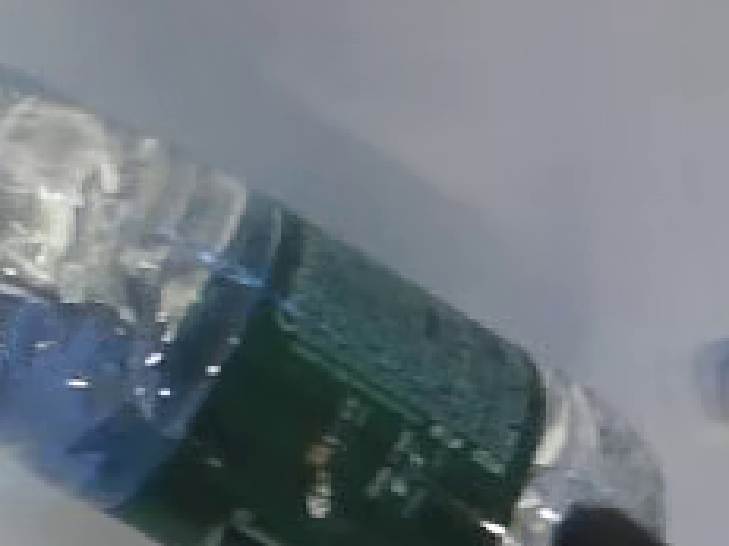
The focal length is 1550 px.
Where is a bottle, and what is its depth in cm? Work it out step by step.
Pixel: (121, 314)
Endpoints: (57, 485), (230, 177)
Apparent size = sqrt((230 - 57)**2 + (485 - 177)**2) = 353 px
Physical size ~ 5.7 cm
Depth = focal length * physical size / apparent size = 1550 * 5.7 / 353 = 25.0 cm
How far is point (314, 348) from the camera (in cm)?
24.2
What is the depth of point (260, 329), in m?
0.241
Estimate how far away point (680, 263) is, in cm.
31.8
